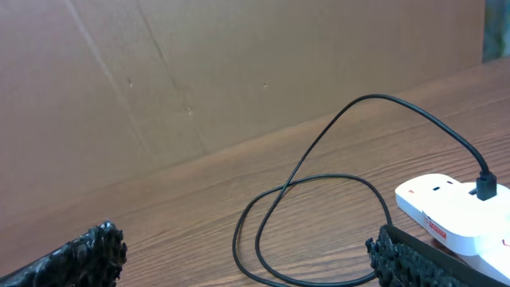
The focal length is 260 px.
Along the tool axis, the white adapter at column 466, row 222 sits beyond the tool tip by 95 millimeters.
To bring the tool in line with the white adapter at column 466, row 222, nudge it right.
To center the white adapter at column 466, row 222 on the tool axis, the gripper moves 177 millimeters to the right and 77 millimeters down.
